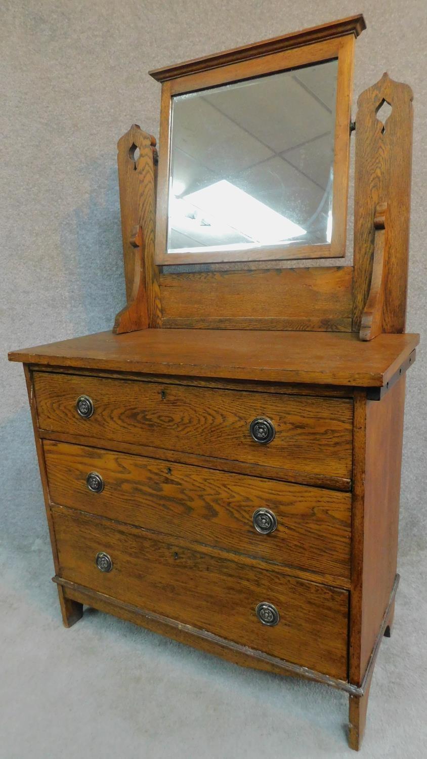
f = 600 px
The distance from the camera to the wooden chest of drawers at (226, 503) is 1.41 meters.
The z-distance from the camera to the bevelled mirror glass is 1.65 meters.
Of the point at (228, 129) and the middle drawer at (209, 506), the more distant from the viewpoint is the point at (228, 129).
